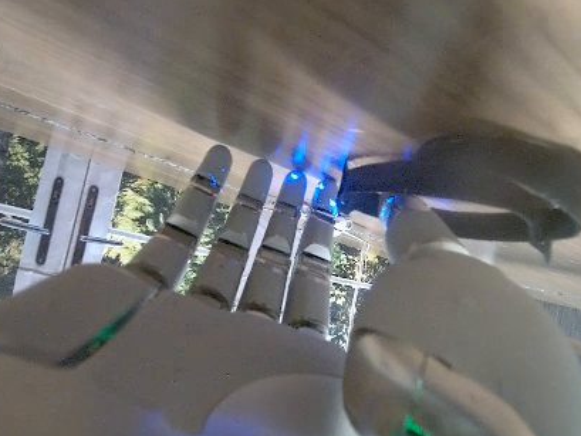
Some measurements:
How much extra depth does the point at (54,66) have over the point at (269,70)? Close to 5.0 cm.
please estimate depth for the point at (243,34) Around 7.7 cm.
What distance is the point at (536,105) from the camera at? Depth: 6.8 cm.
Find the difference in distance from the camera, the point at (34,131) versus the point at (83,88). 20.8 cm, approximately.
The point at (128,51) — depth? Roughly 10.5 cm from the viewpoint.
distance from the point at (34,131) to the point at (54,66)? 29.1 cm
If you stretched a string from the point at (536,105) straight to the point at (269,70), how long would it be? Estimated: 6.4 cm.
